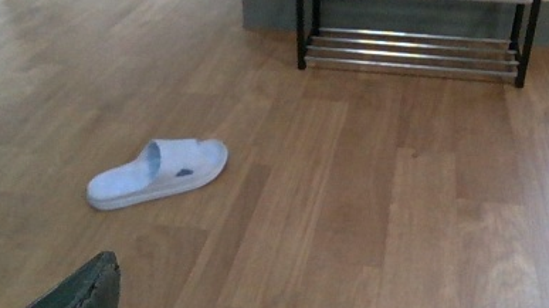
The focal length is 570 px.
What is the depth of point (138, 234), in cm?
85.5
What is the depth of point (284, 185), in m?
0.959
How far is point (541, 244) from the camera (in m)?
0.830
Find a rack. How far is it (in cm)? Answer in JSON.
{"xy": [423, 53], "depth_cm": 138.4}
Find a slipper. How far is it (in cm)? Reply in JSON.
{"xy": [170, 166], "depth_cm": 92.7}
